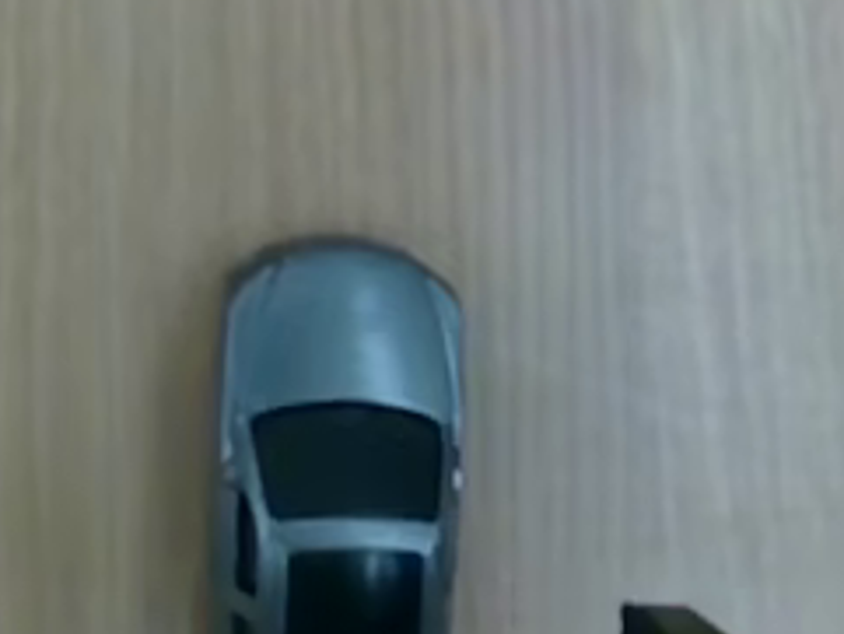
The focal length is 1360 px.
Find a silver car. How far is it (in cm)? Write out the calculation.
Pixel: (334, 555)
Edges: (215, 552), (453, 568)
Apparent size = sqrt((453 - 215)^2 + (568 - 552)^2) = 239 px
Real size: about 2.4 cm
Depth = focal length * real size / apparent size = 1360 * 2.4 / 239 = 13.7 cm
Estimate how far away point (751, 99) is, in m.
0.164
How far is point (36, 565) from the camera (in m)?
0.150
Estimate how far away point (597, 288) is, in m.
0.161
